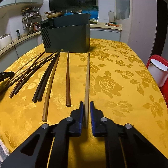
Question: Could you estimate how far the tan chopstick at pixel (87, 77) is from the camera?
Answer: The distance from the camera to the tan chopstick at pixel (87, 77) is 18.2 centimeters.

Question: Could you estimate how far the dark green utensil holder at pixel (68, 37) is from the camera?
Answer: The distance from the camera to the dark green utensil holder at pixel (68, 37) is 26.2 centimeters.

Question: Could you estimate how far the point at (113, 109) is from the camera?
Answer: The distance from the camera to the point at (113, 109) is 12.2 centimeters.

